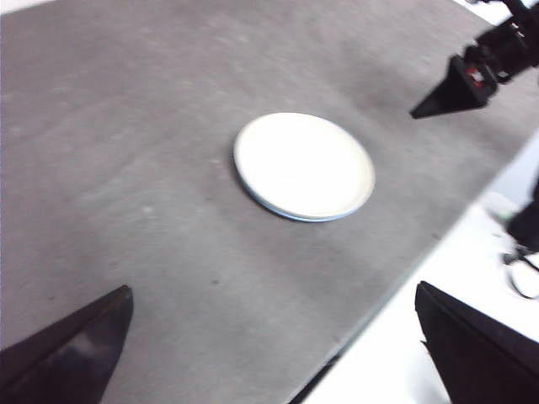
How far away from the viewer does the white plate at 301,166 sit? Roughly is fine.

0.58 m

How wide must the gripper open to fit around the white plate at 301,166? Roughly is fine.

0.21 m

